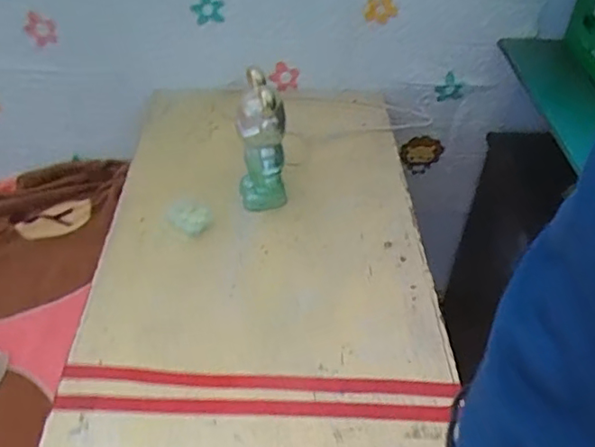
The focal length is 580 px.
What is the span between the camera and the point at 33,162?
3.690 feet

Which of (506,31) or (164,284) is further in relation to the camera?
(506,31)

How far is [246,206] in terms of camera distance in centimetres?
76.8

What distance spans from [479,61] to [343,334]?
0.619 metres

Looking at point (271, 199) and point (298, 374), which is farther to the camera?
point (271, 199)

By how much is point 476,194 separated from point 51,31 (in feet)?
2.687

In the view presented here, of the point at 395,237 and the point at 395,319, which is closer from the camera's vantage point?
the point at 395,319

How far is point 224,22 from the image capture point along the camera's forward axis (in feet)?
3.077

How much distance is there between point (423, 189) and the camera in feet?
3.839

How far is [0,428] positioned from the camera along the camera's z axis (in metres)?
0.748

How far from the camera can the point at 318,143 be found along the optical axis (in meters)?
0.898

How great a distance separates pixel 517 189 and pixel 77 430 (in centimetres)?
81.1

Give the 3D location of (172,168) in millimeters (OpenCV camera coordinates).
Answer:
(-189, -84, 875)

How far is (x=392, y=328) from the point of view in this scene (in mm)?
630

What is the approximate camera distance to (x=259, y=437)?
0.532m

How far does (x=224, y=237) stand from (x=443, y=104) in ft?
1.789

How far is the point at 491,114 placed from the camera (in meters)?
1.070

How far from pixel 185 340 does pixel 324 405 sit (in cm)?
16.2

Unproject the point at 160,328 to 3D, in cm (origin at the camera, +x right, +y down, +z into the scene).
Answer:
(-14.9, 11.4, 62.6)

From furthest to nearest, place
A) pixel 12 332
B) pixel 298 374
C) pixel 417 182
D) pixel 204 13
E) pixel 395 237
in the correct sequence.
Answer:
pixel 417 182, pixel 204 13, pixel 12 332, pixel 395 237, pixel 298 374

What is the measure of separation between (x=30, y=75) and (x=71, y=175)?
8.03 inches

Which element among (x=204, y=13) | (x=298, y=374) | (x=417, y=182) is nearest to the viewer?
(x=298, y=374)

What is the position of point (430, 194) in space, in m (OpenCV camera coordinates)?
(0.271, -0.060, 1.180)
